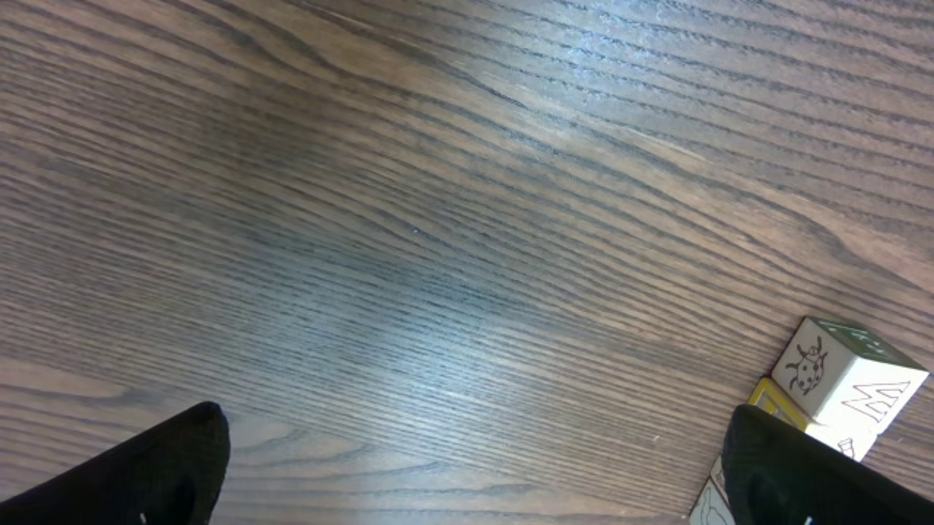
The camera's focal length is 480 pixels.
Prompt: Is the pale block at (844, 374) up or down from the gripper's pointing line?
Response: Down

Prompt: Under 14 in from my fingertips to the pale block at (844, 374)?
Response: Yep

